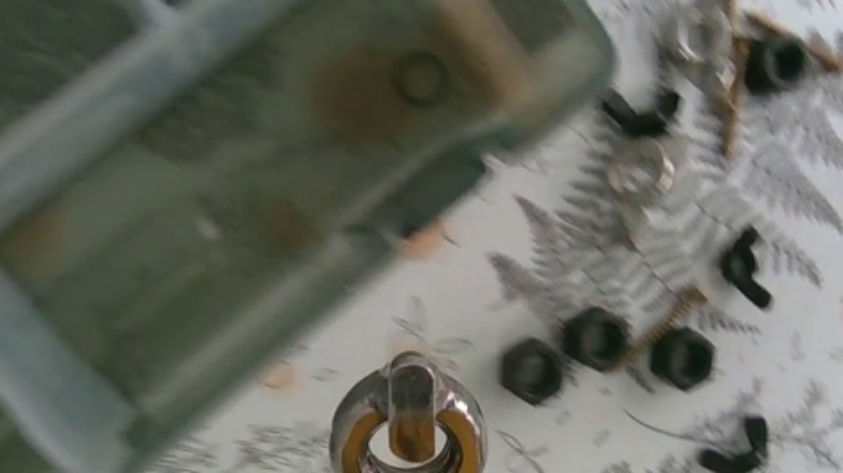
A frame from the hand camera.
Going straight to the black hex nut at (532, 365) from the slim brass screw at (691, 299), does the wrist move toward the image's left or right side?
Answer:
Left
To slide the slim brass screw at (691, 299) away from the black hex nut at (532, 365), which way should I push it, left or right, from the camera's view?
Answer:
Right
